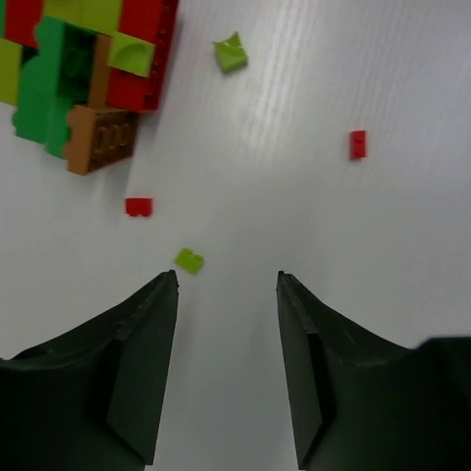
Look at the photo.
The orange-brown studded brick at (103, 132), when compared with the small green brick at (187, 260) in the photo, sits on the left.
In image terms, the vertical direction the orange-brown studded brick at (103, 132) must move to reach the small green brick at (187, 260) is down.
